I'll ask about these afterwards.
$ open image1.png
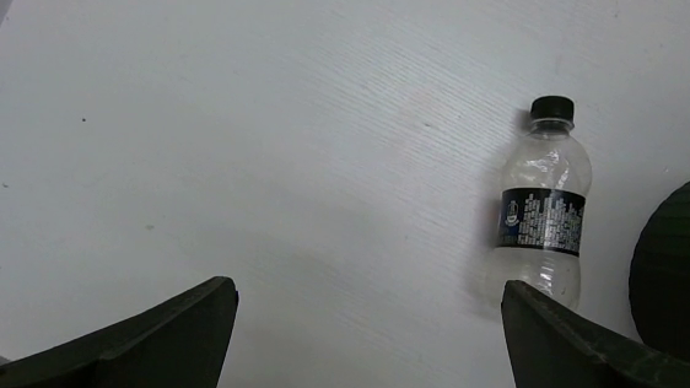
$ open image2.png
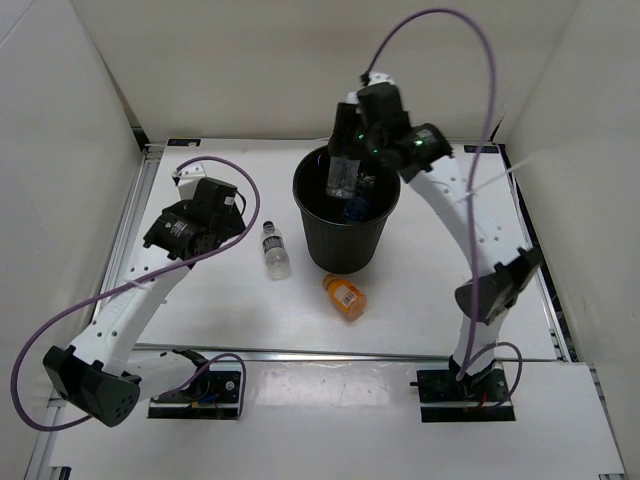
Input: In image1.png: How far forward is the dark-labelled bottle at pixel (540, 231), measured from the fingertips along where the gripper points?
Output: 11.9 cm along the approach axis.
